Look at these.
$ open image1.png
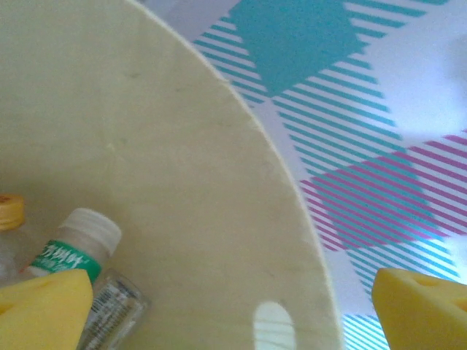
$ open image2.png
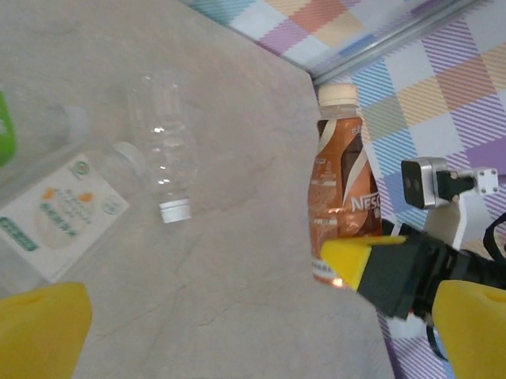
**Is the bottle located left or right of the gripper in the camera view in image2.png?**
right

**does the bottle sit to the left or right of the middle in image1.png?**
left

